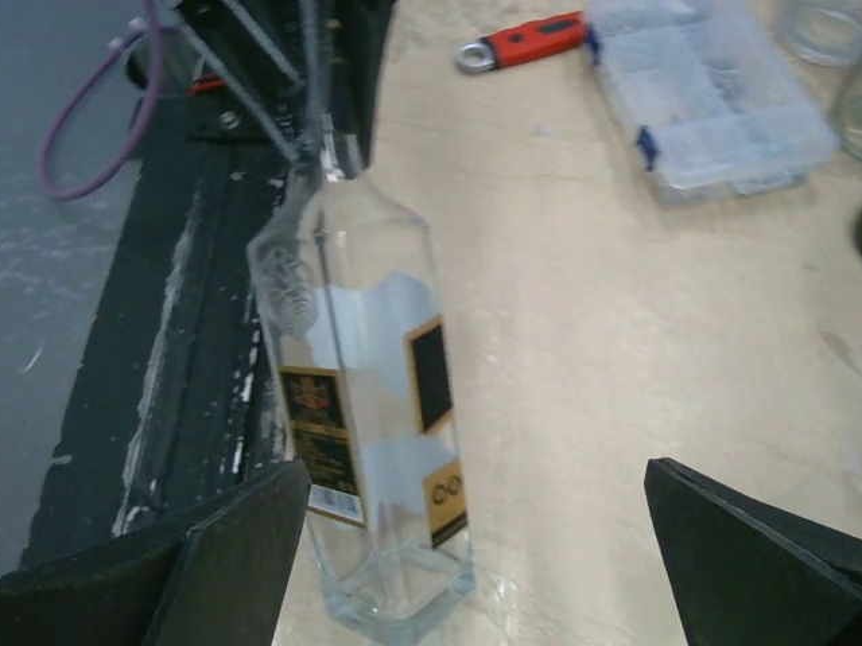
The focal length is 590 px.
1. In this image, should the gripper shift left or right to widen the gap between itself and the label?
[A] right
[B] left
[A] right
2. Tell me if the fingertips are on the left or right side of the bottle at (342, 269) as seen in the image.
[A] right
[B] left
[A] right
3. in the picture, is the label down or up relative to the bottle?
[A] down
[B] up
[A] down
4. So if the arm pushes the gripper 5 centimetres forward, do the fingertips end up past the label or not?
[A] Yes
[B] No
[B] No
